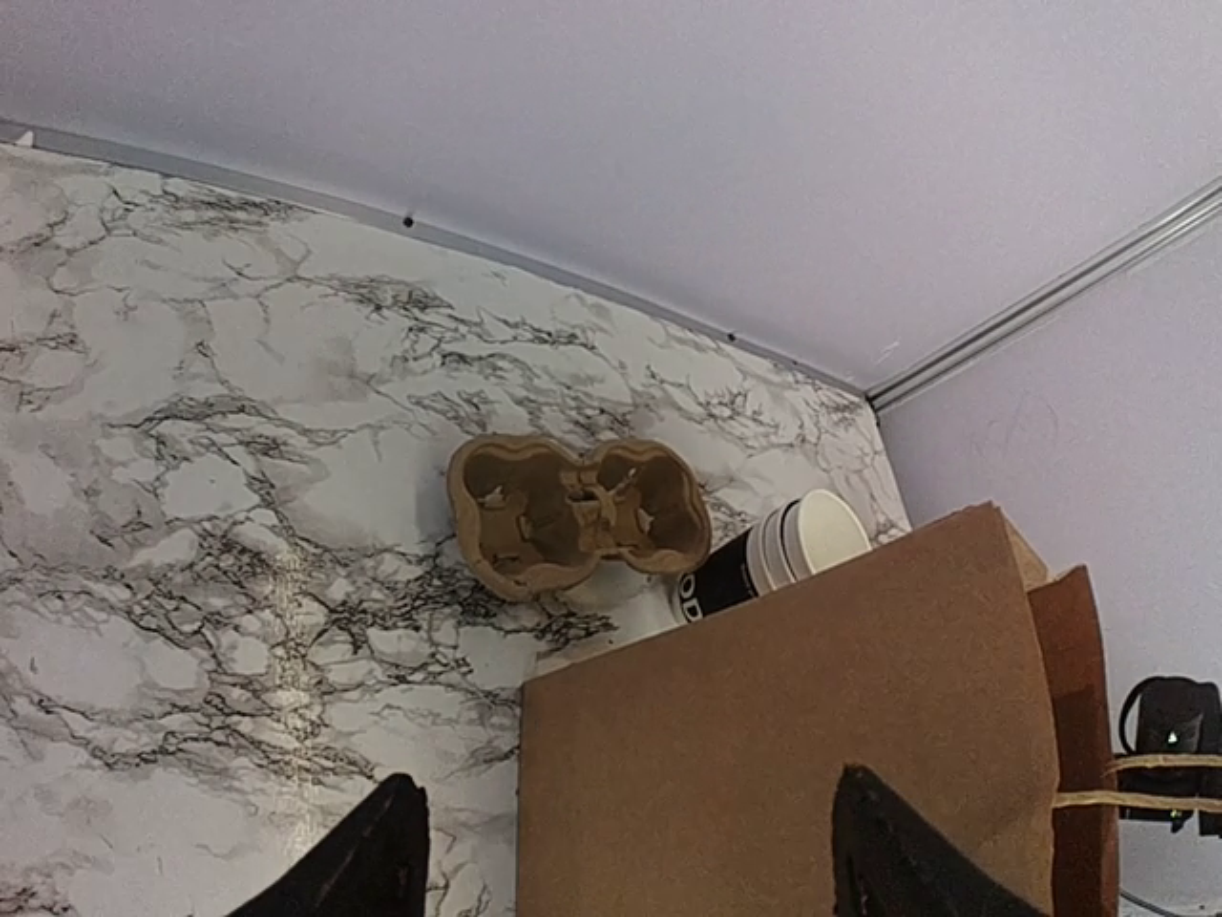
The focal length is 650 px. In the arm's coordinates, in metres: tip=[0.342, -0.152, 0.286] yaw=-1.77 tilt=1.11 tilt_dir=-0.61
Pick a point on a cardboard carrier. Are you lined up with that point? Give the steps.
Cardboard carrier: pixel (684, 755)
Where the gripper would land if lowered straight down: (300, 792)
Gap right in the image: about 0.130 m
Gap up in the image: about 0.025 m
Image right, in the arm's axes = (cos(yaw), sin(yaw)) = (cos(-1.77), sin(-1.77)) = (-0.198, -0.980)
Image up, in the arm's axes = (-sin(yaw), cos(yaw)) = (0.980, -0.198)
Move = gap right * image right + gap up * image up = 0.130 * (-0.198, -0.980) + 0.025 * (0.980, -0.198) = (-0.001, -0.132) m
New position = tip + move = (0.342, -0.152) + (-0.001, -0.132) = (0.341, -0.284) m
Length of the move = sqrt((-0.001)^2 + (-0.132)^2) = 0.132 m
Lined up (within 0.02 m)? 0.132 >= 0.02, so no
